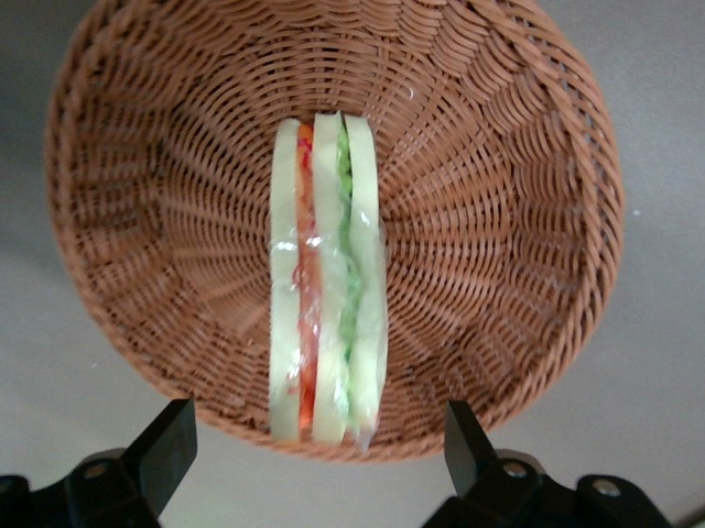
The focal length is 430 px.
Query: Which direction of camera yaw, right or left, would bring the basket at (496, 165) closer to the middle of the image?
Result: right
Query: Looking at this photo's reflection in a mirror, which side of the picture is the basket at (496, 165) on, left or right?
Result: left
